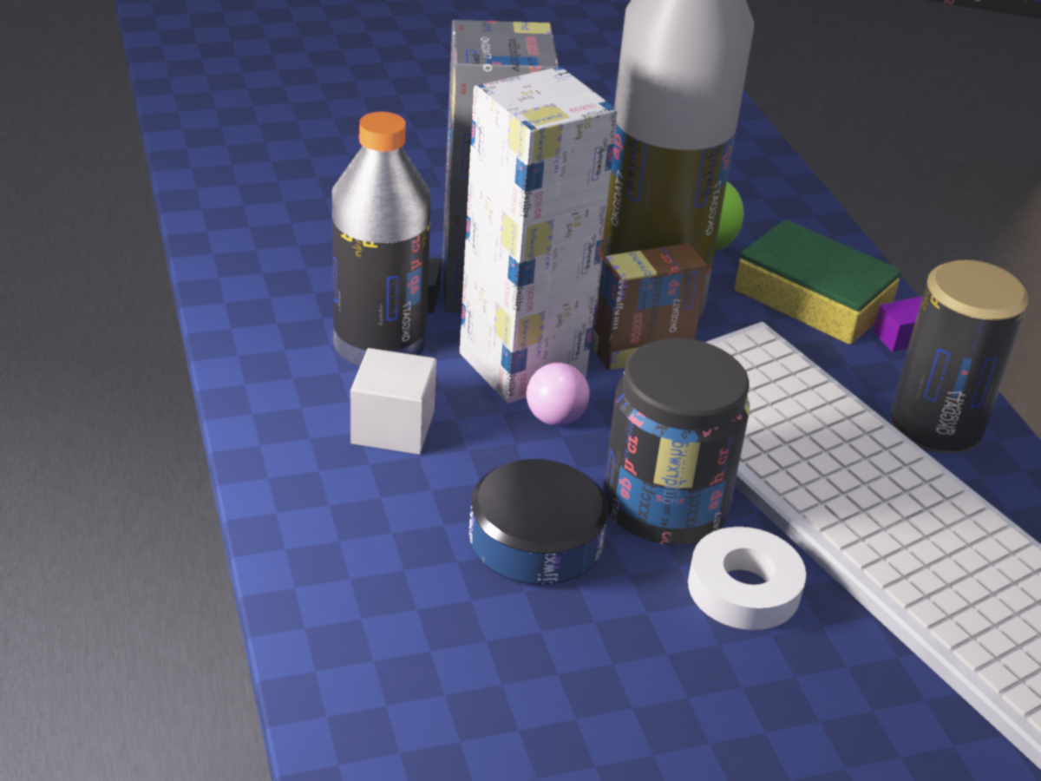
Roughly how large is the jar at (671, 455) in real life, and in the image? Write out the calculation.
True size ~ 12.9 cm
Endpoints: (653, 542), (695, 340)
Size in the image = sqrt((695 - 653)**2 + (542 - 340)**2) = 206 px
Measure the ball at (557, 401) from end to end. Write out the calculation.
True size ~ 4.2 cm
Endpoints: (557, 363), (557, 424)
Size in the image = 424 - 363 = 61 px
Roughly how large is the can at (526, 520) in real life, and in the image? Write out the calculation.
True size ~ 8.2 cm
Endpoints: (470, 516), (605, 527)
Size in the image = sqrt((605 - 470)**2 + (527 - 516)**2) = 135 px
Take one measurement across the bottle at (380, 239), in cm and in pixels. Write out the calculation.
True size ~ 6.6 cm
Endpoints: (332, 239), (428, 239)
Size in the image = 428 - 332 = 96 px
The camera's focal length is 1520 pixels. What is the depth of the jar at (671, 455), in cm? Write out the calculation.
Distance from the camera = focal length * true size / size in the image = 1520 * 12.9 / 206 = 95.2 cm
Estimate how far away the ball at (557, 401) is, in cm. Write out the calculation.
Distance from the camera = focal length * true size / size in the image = 1520 * 4.2 / 61 = 104.7 cm
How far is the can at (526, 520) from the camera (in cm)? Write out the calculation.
Distance from the camera = focal length * true size / size in the image = 1520 * 8.2 / 135 = 92.3 cm
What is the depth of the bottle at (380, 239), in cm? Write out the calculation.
Distance from the camera = focal length * true size / size in the image = 1520 * 6.6 / 96 = 104.5 cm
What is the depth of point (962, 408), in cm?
102.4
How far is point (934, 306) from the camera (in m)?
0.996
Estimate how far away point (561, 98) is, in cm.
96.7
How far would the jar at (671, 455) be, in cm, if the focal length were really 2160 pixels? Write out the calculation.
Distance from the camera = focal length * true size / size in the image = 2160 * 12.9 / 206 = 135.3 cm
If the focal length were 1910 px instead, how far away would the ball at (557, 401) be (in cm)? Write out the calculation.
Distance from the camera = focal length * true size / size in the image = 1910 * 4.2 / 61 = 131.5 cm
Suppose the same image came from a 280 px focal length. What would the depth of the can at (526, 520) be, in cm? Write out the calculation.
Distance from the camera = focal length * true size / size in the image = 280 * 8.2 / 135 = 17.0 cm
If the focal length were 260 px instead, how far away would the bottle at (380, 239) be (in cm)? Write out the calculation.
Distance from the camera = focal length * true size / size in the image = 260 * 6.6 / 96 = 17.9 cm
